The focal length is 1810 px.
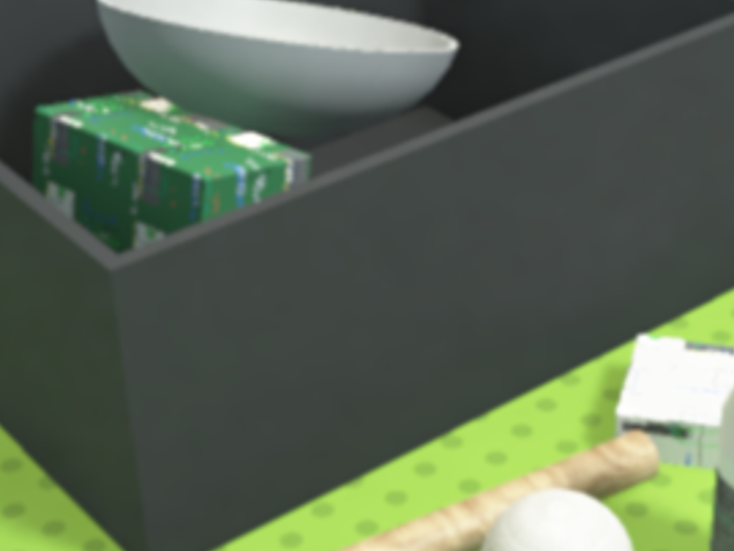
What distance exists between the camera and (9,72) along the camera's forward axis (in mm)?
1018

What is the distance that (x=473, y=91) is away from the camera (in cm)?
117.5

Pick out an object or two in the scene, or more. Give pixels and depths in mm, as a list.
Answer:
- bowl (271, 69): 872 mm

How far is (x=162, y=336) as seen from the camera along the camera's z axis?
777mm

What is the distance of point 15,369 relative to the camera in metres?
0.888

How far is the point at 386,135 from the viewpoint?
1.193 m

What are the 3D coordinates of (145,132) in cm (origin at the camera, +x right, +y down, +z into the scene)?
(-10.9, -7.1, 89.2)

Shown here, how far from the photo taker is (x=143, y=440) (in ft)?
2.607

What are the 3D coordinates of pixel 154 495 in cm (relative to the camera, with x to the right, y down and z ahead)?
(-9.5, 9.9, 81.2)

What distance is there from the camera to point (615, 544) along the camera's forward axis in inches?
29.99

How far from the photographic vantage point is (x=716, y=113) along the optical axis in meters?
0.946
